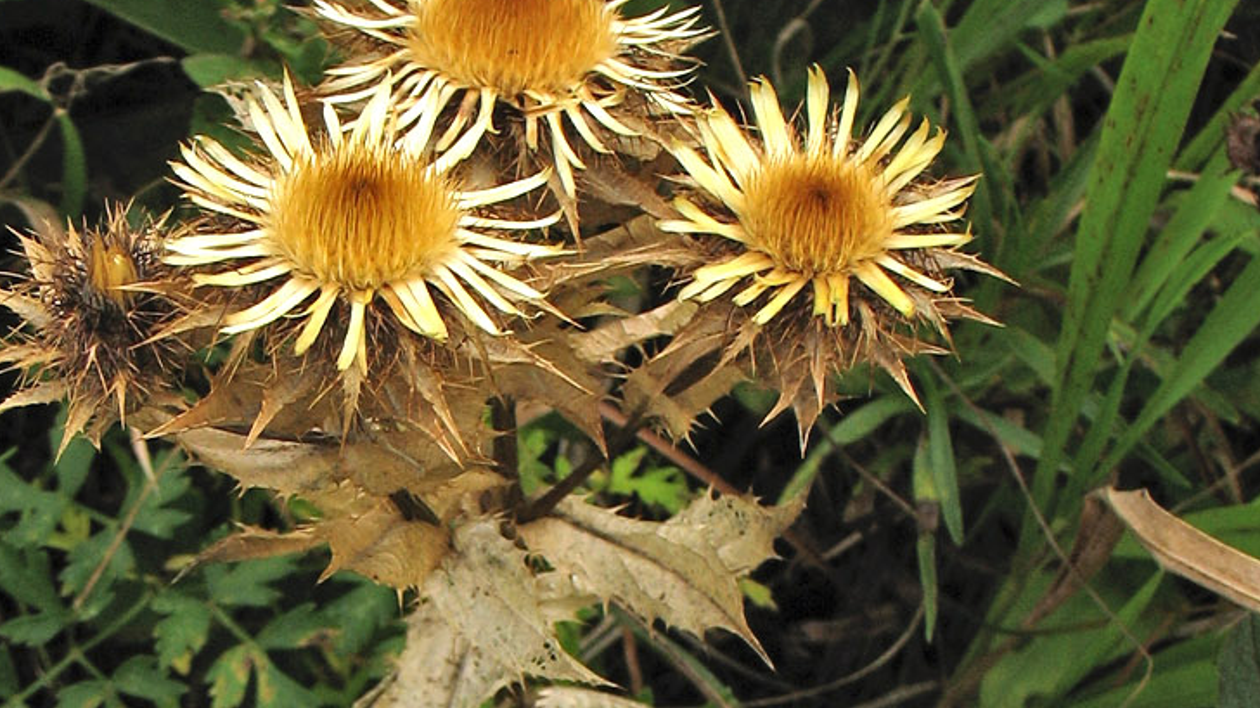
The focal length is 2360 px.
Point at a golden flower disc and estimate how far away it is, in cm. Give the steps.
Pixel: (511, 28)
Edge pixels: (411, 23), (617, 33)
Size in pixels = sqrt((617 - 411)^2 + (33 - 23)^2) = 206 px
Physical size ≈ 1.6 cm
Depth = focal length * physical size / size in pixels = 2360 * 1.6 / 206 = 18.3 cm
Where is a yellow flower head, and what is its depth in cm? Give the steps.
Pixel: (355, 231)
Edge pixels: (172, 175), (551, 255)
Size in pixels = sqrt((551 - 172)^2 + (255 - 175)^2) = 387 px
Physical size ≈ 2.9 cm
Depth = focal length * physical size / size in pixels = 2360 * 2.9 / 387 = 17.7 cm
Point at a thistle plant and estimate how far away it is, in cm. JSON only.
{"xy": [411, 407], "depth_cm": 17.9}
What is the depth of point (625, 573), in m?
0.197
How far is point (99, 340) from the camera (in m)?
0.183
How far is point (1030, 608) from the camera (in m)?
0.257
